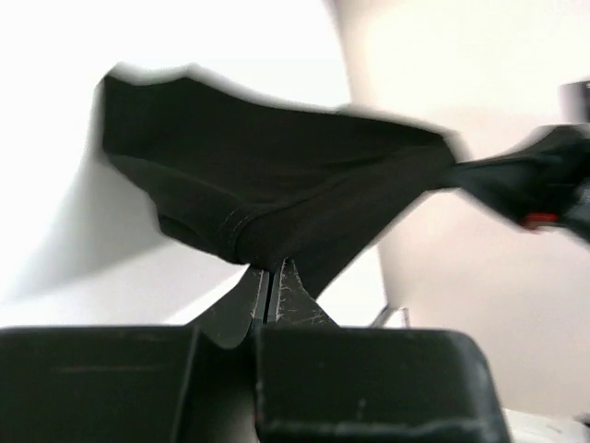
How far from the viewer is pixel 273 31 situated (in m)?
0.58

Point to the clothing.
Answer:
(268,176)

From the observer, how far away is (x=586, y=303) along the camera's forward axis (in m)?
0.67

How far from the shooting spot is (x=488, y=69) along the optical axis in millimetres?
660

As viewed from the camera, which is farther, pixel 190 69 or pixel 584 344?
pixel 584 344

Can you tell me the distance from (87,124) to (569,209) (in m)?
0.45

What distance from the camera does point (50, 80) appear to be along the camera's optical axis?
303 millimetres

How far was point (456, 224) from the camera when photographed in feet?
2.51

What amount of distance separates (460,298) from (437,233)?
6.18 inches

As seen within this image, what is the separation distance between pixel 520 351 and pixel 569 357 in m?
0.08

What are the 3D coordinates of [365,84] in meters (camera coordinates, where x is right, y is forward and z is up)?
(0.170, 0.790, 0.308)

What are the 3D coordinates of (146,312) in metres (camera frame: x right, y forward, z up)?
(-0.139, 0.353, -0.085)

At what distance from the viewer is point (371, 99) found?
2.600ft

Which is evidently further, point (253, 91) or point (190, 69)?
point (253, 91)

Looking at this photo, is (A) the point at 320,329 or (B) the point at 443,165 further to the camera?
(B) the point at 443,165

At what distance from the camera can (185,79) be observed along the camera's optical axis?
0.37 m

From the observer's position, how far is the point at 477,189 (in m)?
0.35

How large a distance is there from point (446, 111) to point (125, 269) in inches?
25.94
